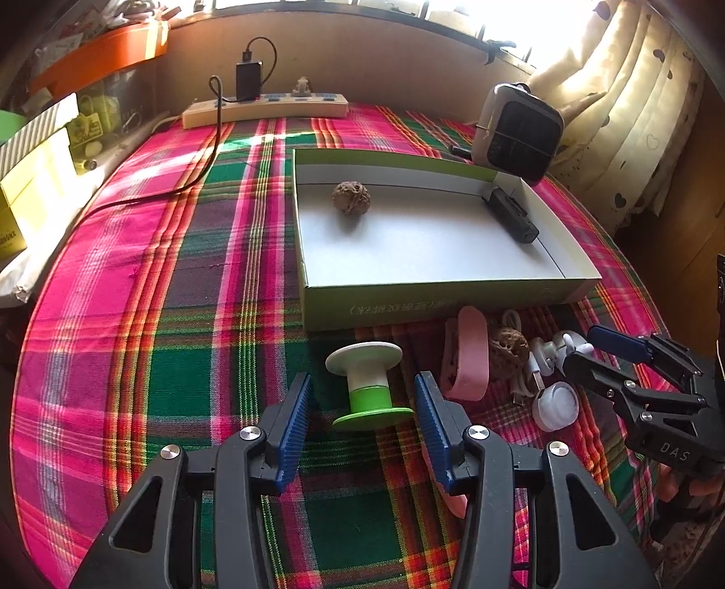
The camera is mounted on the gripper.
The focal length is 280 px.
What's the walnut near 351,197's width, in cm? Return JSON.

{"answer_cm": 2.7}

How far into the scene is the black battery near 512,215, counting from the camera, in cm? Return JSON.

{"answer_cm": 22.3}

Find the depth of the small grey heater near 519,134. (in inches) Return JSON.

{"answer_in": 10.2}

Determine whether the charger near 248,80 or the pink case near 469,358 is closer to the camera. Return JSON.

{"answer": "pink case"}

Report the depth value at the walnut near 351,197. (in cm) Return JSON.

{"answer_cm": 18.1}

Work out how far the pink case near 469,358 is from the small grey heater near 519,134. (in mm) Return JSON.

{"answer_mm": 311}

